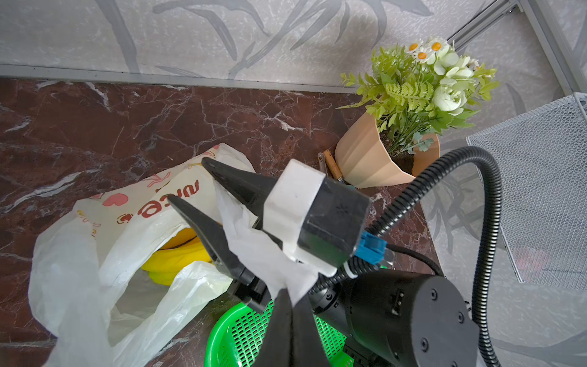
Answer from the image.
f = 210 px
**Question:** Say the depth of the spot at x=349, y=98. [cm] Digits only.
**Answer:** 67.7

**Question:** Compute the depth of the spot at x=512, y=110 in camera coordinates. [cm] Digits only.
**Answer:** 52.7

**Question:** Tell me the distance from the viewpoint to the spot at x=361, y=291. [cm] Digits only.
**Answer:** 15.2

